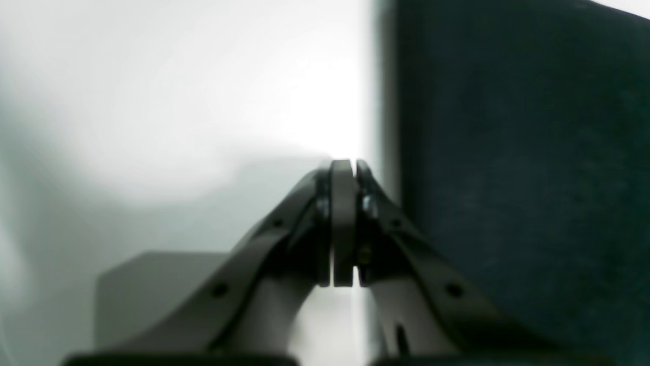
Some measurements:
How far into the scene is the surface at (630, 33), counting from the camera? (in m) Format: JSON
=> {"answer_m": 0.141}
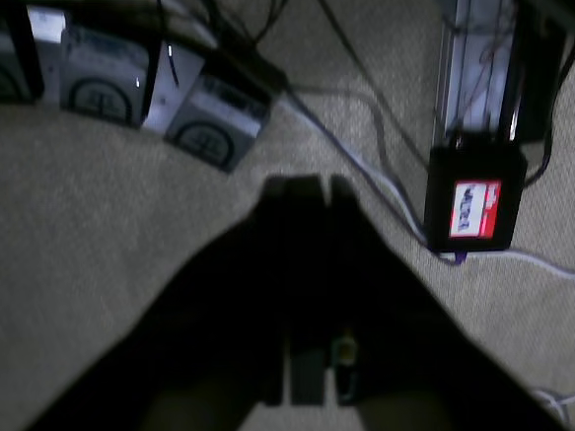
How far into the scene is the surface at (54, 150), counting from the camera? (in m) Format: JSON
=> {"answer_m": 0.697}
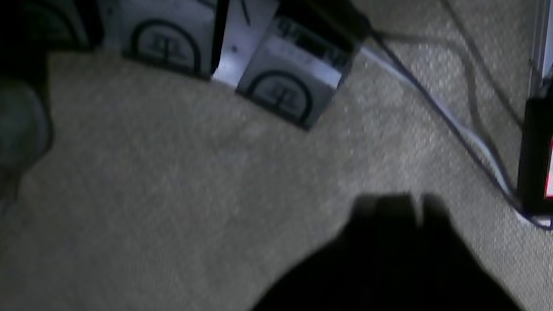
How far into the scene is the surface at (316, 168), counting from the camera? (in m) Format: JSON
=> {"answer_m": 0.713}
